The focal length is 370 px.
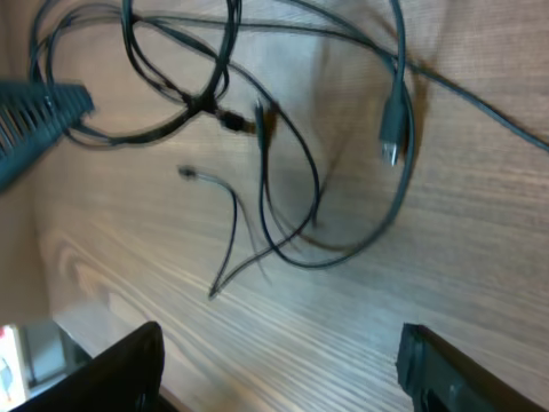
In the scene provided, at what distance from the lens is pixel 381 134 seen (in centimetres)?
23.3

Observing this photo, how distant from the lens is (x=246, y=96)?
31.4 cm

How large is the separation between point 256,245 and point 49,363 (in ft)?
8.652

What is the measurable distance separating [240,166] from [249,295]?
12.4 centimetres

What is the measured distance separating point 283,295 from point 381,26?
0.222 meters

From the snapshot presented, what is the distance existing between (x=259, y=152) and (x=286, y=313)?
14.2 cm

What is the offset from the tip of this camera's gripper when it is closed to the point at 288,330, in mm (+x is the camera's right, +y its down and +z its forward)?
(10, 76, 235)

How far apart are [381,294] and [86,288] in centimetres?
58.3

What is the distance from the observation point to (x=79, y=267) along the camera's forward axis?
67.1 centimetres

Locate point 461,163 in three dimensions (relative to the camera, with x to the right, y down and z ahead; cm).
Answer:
(10.7, -2.4, 20.7)

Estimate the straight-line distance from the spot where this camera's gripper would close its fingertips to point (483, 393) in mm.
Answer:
47

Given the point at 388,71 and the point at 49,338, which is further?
the point at 49,338

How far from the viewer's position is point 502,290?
0.204m

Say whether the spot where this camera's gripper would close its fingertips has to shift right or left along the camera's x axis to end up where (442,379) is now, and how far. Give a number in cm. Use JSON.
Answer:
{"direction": "right", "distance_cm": 3.0}

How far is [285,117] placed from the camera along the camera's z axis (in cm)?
28.9

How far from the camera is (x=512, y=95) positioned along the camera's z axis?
184 mm

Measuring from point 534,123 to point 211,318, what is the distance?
13.70 inches

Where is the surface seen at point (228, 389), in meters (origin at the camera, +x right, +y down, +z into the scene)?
(-0.051, 0.205, 0.414)

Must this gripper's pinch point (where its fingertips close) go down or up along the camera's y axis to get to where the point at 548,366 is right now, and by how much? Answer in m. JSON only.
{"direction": "down", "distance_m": 0.053}

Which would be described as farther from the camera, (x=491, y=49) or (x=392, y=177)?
(x=392, y=177)

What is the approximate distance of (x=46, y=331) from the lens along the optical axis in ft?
7.612

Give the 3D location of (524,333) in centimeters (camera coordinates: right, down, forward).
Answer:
(13.9, 7.1, 20.0)

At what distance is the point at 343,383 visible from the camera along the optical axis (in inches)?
11.67

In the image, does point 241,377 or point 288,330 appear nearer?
point 288,330

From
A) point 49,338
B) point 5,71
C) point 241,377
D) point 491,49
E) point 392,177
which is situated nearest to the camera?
point 491,49

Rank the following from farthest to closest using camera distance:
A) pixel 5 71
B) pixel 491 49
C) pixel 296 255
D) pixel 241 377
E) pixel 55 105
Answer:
pixel 5 71, pixel 241 377, pixel 296 255, pixel 55 105, pixel 491 49

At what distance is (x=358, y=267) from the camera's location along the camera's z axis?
26.7cm
